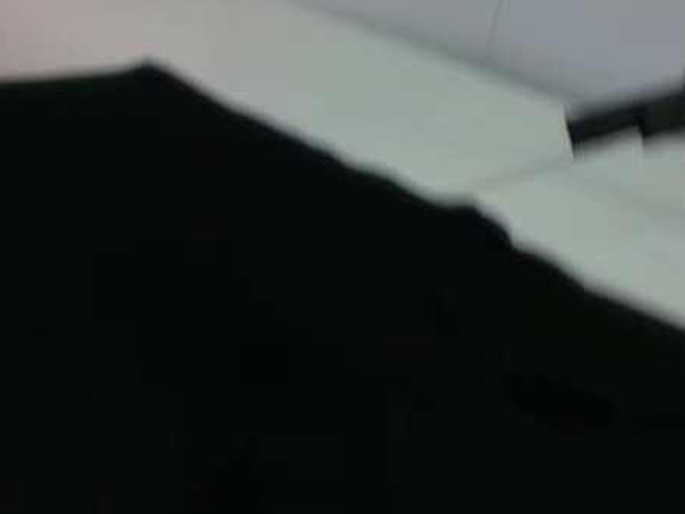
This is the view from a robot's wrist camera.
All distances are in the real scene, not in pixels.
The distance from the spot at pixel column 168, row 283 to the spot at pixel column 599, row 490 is 242 mm.
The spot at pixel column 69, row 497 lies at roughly 347 mm from the camera.
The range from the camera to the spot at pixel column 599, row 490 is 408 mm.
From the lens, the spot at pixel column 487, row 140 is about 865 mm away.
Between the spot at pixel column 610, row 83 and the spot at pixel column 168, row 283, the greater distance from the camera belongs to the spot at pixel column 610, row 83.
